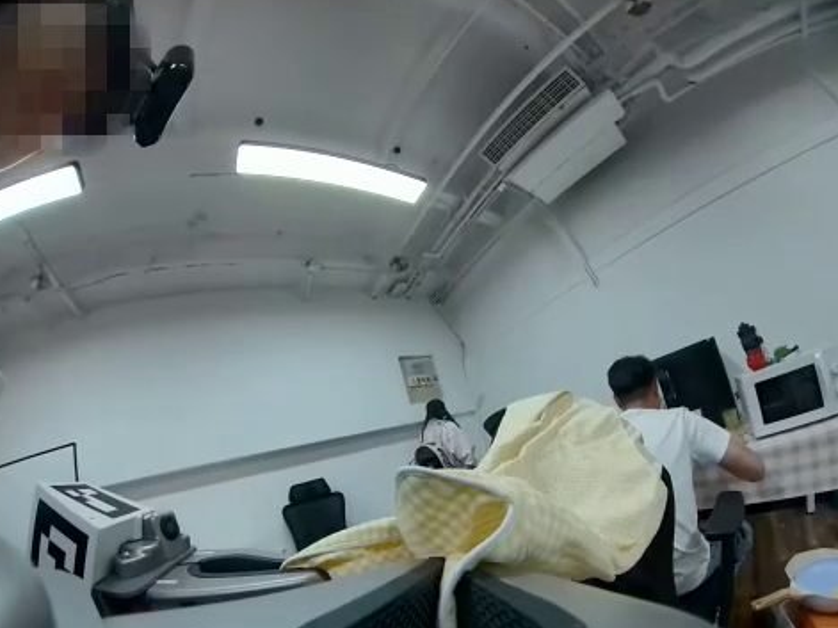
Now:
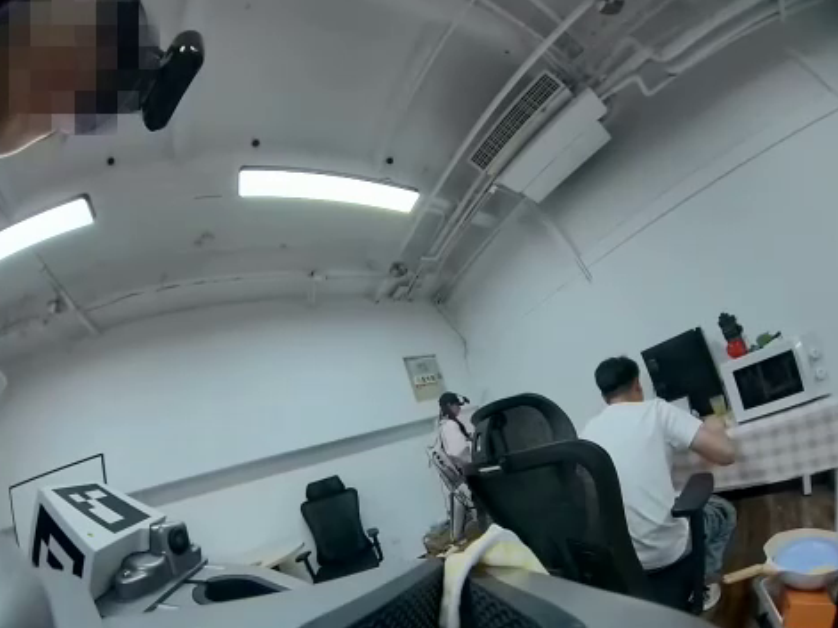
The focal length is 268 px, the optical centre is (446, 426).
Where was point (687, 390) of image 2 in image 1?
[700, 401]
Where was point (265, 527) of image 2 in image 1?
[245, 529]
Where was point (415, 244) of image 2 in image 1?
[417, 239]
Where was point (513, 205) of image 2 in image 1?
[521, 205]
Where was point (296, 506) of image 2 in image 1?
[278, 508]
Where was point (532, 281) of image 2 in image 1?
[537, 285]
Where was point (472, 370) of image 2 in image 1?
[469, 374]
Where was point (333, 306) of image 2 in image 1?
[328, 299]
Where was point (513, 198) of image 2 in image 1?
[522, 197]
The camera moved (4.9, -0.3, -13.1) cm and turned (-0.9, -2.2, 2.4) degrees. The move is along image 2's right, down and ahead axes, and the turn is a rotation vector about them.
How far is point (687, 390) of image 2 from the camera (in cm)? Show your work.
Same point in image 1: (700, 401)
Lens distortion: too large to triangulate
Estimated depth ~ 125.5 cm
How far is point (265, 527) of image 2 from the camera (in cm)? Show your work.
Same point in image 1: (245, 529)
Lens distortion: too large to triangulate
Estimated depth ~ 206.5 cm
